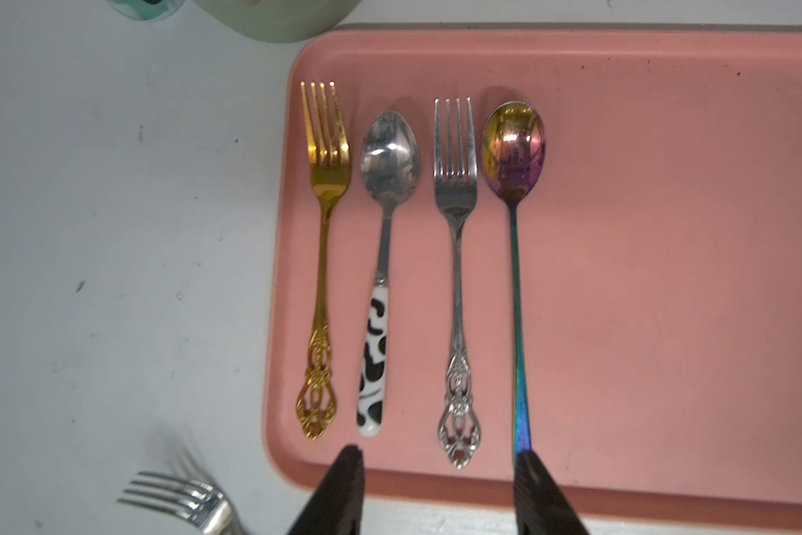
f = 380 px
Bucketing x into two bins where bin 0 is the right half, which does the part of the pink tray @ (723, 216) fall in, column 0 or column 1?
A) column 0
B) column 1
A
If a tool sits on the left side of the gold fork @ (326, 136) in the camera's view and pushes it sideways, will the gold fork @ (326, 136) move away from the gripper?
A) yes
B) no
B
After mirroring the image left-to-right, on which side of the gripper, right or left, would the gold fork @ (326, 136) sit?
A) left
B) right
B
